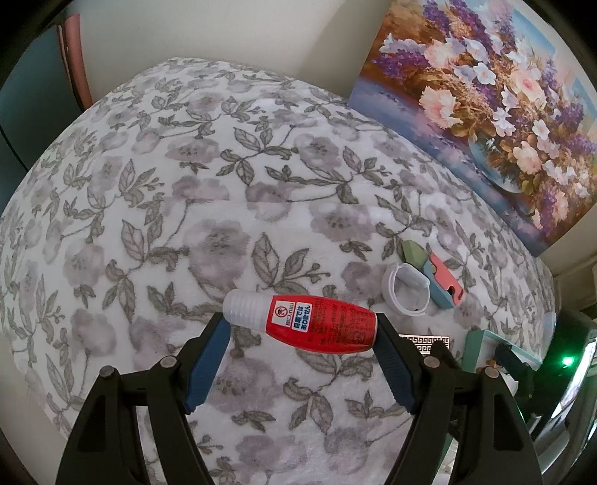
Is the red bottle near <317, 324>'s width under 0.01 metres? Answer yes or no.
no
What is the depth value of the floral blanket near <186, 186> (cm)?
Maybe 23 centimetres.
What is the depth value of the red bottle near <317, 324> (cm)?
Roughly 10 centimetres from the viewpoint.
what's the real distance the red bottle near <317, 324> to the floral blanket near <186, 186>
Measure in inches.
Approximately 9 inches.
